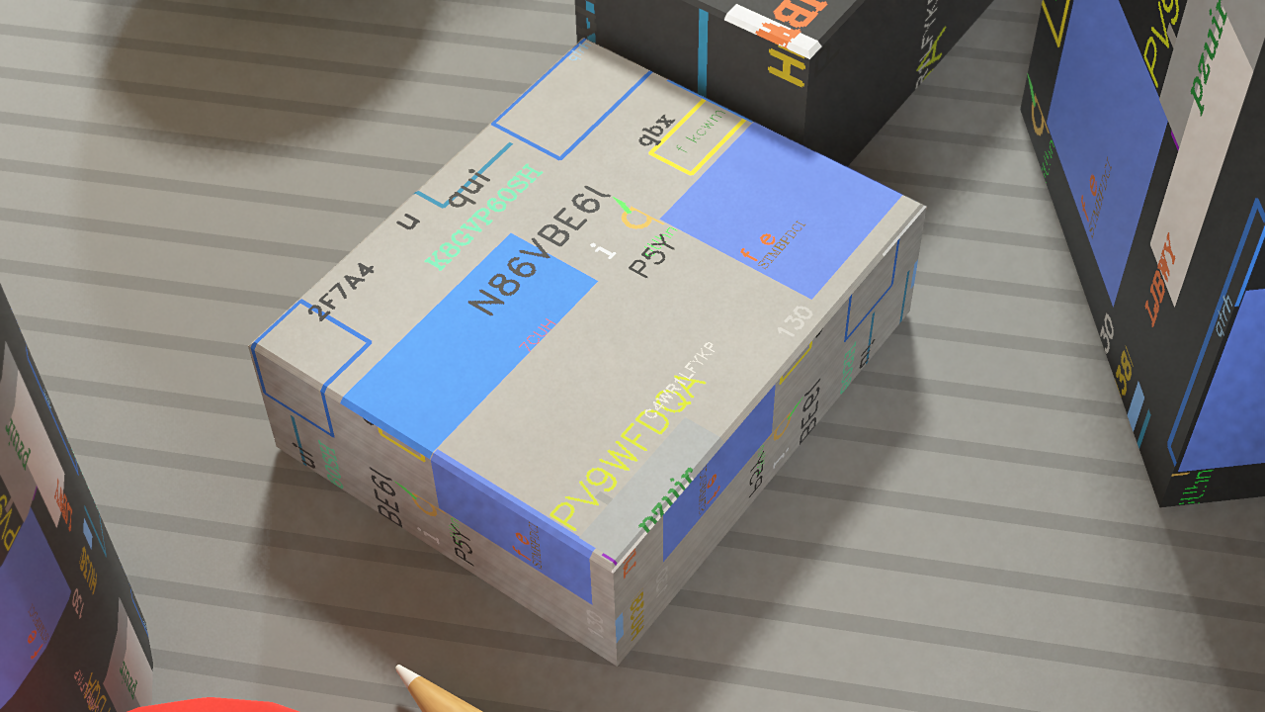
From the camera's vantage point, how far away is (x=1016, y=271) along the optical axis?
325mm

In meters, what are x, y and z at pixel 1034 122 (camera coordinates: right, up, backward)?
(0.073, 0.043, -0.341)

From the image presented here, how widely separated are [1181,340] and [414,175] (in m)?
0.141

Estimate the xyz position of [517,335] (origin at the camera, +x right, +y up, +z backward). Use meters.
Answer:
(-0.017, 0.003, -0.282)

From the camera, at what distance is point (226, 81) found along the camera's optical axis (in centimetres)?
35.8

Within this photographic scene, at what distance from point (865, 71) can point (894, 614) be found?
9.8 centimetres

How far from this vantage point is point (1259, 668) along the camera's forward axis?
0.277 metres

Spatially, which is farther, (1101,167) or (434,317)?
(1101,167)

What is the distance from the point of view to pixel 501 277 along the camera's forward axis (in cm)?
28.9

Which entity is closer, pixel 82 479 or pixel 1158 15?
pixel 82 479

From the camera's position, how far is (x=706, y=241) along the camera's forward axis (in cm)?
29.3

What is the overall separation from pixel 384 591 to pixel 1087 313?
128mm

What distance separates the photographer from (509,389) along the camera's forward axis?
276 millimetres

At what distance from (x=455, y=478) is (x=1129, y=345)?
0.112m

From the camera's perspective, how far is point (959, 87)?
13.93 inches

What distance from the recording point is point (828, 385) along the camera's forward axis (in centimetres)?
30.0

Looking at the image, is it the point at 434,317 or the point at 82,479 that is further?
the point at 434,317
